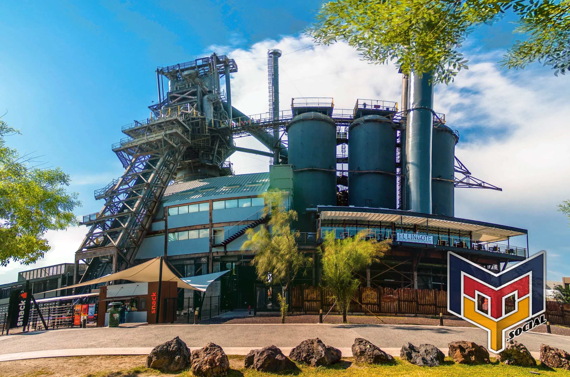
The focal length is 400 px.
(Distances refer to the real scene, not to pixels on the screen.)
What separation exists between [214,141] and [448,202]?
3555 centimetres

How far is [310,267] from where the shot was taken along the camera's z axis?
41938mm

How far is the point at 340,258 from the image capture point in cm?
2684

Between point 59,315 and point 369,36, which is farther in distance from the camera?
point 59,315

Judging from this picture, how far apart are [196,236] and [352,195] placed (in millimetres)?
21788

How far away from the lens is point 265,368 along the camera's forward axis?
11.3 m

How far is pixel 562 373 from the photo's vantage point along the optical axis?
449 inches

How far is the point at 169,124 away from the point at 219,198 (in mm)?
14778

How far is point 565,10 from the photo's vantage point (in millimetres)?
8180

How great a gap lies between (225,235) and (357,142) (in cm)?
2293

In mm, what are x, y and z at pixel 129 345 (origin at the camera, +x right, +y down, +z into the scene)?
(-6078, 6110, 15680)

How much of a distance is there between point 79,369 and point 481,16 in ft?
46.3

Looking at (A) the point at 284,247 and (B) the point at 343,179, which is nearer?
(A) the point at 284,247

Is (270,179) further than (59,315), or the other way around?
(270,179)

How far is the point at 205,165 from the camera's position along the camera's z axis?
212 feet

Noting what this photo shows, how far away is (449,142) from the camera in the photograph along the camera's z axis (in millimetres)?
56438

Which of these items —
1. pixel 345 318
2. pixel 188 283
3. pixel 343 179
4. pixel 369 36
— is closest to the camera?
pixel 369 36

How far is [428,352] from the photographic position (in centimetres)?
1231

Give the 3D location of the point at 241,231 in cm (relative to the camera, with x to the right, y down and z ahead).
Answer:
(-481, 479, 4459)

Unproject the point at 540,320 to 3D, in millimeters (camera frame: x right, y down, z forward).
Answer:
(6593, 3406, 10367)

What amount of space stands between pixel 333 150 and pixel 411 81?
13.6 m

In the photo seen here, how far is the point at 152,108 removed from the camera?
65.6 metres

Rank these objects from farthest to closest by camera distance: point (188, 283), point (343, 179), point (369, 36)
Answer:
point (343, 179)
point (188, 283)
point (369, 36)
